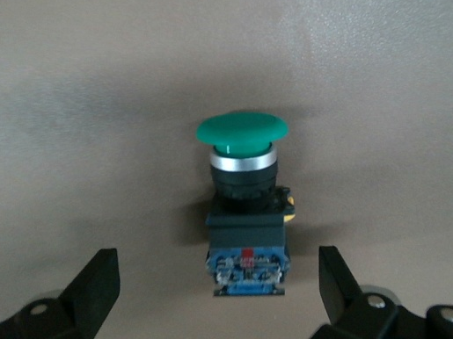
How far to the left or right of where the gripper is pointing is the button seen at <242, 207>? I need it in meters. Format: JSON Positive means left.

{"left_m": -0.011}

